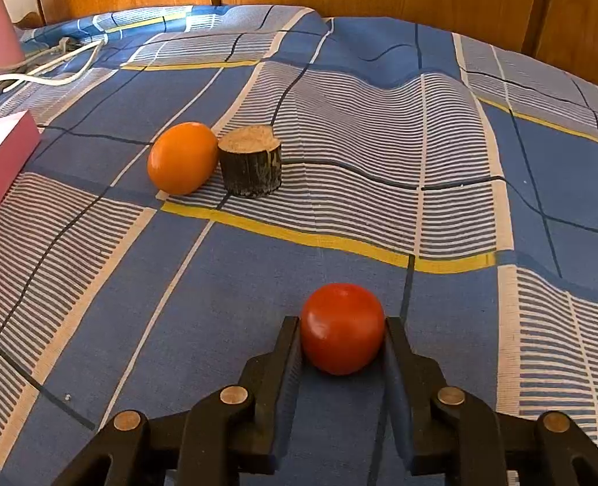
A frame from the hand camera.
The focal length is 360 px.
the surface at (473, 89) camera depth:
23.4 cm
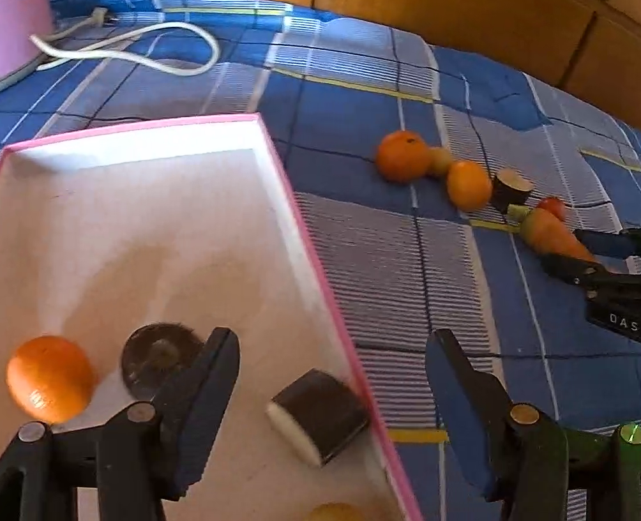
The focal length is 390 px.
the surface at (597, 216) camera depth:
30.1 cm
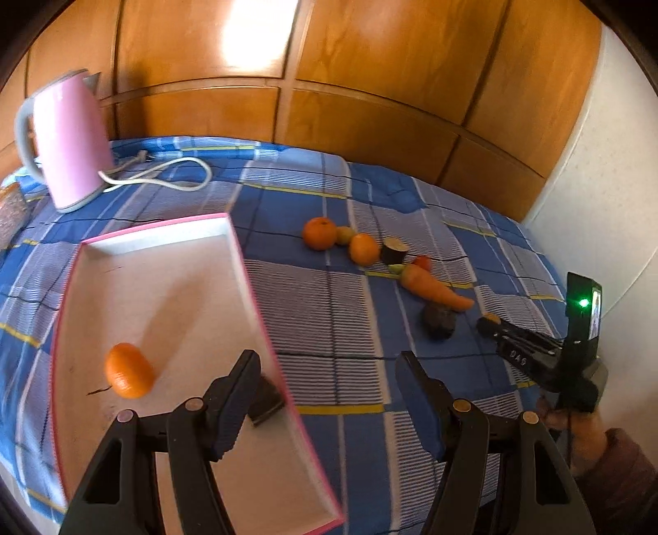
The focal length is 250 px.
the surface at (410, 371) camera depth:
9.6 cm
